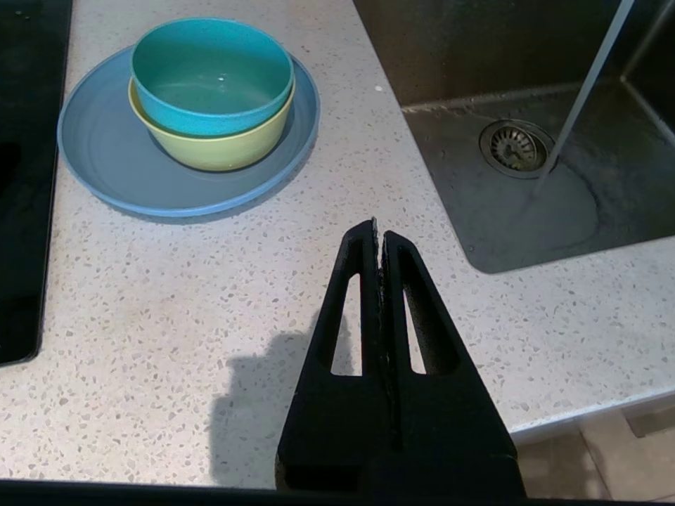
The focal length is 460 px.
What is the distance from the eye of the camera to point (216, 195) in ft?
1.111

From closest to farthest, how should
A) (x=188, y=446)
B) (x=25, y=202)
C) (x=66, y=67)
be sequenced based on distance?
1. (x=188, y=446)
2. (x=25, y=202)
3. (x=66, y=67)

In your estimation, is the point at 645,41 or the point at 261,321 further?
the point at 645,41

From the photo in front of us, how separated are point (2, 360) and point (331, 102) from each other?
307mm

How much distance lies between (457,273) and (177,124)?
21.0cm

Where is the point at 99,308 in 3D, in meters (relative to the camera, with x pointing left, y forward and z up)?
(0.154, 0.296, -0.036)

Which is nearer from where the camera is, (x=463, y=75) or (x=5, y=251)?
(x=5, y=251)

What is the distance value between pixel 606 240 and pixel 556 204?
81mm

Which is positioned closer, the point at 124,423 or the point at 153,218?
the point at 124,423

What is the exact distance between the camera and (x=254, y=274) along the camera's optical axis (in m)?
0.312

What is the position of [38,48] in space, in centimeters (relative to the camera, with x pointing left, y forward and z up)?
(27.1, 41.5, 18.6)

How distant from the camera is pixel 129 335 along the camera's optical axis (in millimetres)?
287

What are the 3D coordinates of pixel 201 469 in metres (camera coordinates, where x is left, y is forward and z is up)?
(0.075, 0.251, -0.120)

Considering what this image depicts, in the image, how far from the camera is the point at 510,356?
0.290 m

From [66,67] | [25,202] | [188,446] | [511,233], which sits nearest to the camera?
[188,446]

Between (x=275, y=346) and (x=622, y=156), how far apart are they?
2.161 ft

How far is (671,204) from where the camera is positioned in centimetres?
65.5

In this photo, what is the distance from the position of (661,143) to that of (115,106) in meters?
0.762

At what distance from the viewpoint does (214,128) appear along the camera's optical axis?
29.9 cm

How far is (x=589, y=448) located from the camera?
1083mm

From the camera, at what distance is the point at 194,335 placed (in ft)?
0.948

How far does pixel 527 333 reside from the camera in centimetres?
29.8

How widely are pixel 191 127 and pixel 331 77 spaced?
6.77 inches
